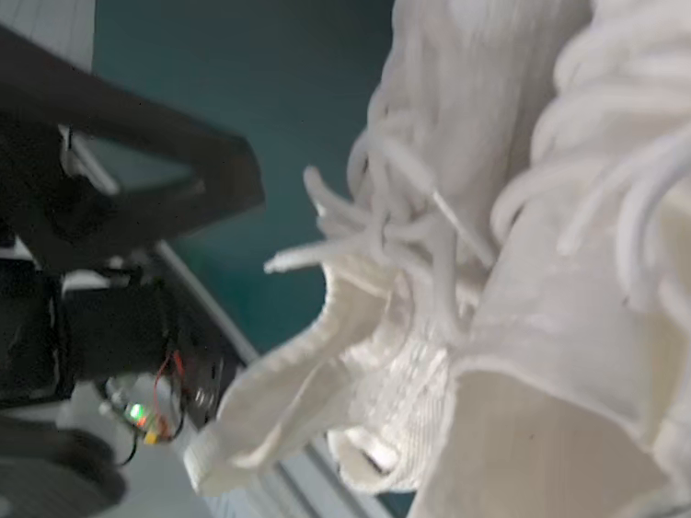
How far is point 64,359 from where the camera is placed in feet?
1.445

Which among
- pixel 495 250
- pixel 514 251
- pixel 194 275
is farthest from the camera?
pixel 194 275

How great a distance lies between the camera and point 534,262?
0.125 m

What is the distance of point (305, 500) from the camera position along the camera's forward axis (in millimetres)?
347

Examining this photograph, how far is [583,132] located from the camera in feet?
0.425

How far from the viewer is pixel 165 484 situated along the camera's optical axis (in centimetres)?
52.5

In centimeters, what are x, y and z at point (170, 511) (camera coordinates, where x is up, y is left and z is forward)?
(-18.6, 13.1, 51.3)

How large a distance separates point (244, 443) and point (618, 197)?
0.119m

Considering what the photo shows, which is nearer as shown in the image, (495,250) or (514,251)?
(514,251)

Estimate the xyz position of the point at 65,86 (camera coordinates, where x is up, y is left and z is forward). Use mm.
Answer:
(37, 62, 162)

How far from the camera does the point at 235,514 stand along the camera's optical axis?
16.44 inches

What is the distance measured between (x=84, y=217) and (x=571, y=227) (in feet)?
0.411

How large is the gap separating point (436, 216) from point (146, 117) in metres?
0.074

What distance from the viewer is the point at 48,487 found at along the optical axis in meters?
0.109

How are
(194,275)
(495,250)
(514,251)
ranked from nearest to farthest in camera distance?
(514,251), (495,250), (194,275)

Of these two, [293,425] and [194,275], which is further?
[194,275]

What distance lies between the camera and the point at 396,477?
0.616 feet

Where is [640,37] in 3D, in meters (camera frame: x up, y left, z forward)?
(0.044, -0.063, 0.125)

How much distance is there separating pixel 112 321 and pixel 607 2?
15.55 inches

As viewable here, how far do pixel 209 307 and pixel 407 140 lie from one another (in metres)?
0.302

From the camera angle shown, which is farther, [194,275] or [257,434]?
[194,275]

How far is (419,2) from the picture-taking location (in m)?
0.181

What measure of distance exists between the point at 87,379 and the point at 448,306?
356 mm
